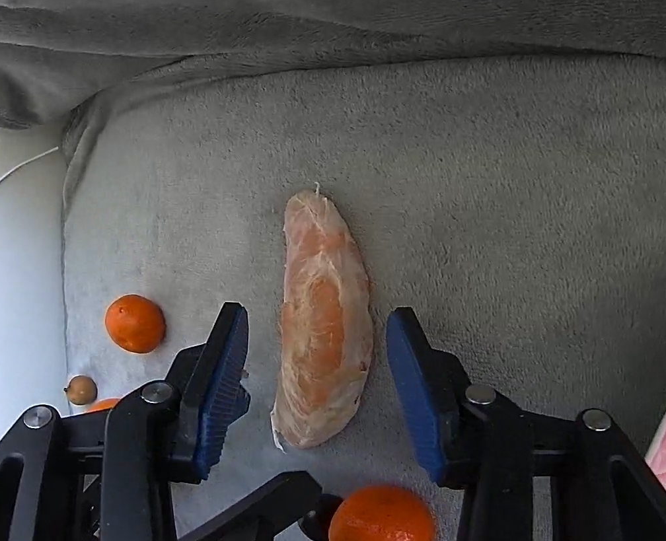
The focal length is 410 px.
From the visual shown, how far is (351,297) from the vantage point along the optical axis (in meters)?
0.141

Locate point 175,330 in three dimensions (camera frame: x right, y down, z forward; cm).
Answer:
(-9.3, 3.8, 23.0)

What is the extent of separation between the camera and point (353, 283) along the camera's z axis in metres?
0.142

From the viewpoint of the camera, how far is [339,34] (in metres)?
0.138

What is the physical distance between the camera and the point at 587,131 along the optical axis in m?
0.105

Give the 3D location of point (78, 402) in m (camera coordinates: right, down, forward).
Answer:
(-0.215, 0.123, 0.290)

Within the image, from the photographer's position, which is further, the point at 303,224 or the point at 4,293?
the point at 4,293

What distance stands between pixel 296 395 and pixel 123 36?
0.167 meters

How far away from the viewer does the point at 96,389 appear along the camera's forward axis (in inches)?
12.17

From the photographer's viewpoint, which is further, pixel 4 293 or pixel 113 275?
pixel 4 293

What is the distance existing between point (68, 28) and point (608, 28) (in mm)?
206

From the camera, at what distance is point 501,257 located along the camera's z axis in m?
0.126

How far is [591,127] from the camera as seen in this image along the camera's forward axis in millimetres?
104

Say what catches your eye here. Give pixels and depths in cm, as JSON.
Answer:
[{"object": "peeled citrus segment", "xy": [323, 335], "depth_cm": 13.8}, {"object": "small brown fruit", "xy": [80, 388], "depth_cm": 29.5}, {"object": "grey blanket", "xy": [540, 206], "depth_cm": 11.7}]

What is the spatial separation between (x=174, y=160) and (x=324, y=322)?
152 mm

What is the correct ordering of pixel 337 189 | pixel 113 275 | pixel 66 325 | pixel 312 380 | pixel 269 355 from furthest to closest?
1. pixel 66 325
2. pixel 113 275
3. pixel 269 355
4. pixel 337 189
5. pixel 312 380

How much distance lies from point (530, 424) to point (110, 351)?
30.7 centimetres

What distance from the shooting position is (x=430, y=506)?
0.142m
